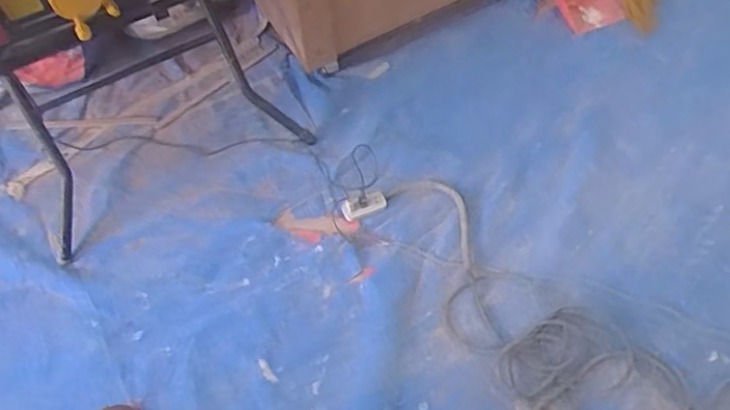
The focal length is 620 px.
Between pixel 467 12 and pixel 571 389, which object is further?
pixel 467 12

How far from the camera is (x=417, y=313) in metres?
1.565

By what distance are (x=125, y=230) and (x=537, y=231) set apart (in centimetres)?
114.5

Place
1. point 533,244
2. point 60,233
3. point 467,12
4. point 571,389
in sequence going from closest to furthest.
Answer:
point 571,389
point 533,244
point 60,233
point 467,12

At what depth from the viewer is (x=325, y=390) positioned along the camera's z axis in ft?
4.871

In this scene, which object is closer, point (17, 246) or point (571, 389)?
point (571, 389)

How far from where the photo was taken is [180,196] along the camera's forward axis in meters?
1.827

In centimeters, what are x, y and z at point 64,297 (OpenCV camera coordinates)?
(-79.4, 24.5, 165.0)

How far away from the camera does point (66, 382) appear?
5.147 ft

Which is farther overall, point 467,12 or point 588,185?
point 467,12

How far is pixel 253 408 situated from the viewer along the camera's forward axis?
1.473 m

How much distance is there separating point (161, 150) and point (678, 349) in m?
1.527

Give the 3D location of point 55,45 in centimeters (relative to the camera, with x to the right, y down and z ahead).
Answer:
(-69.7, -36.1, 140.6)

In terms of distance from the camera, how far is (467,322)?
1539 mm

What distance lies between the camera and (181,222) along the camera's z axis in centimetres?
176.7

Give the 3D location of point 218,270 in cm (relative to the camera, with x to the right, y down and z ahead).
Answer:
(-39.1, 17.5, 166.3)

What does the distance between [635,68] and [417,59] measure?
67.0cm

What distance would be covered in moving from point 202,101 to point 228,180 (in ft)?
1.056

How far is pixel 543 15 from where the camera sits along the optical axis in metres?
1.995

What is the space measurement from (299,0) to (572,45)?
2.855 ft

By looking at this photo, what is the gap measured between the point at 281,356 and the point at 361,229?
1.299 ft

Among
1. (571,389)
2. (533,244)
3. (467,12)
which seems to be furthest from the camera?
(467,12)

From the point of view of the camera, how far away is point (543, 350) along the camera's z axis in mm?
1474
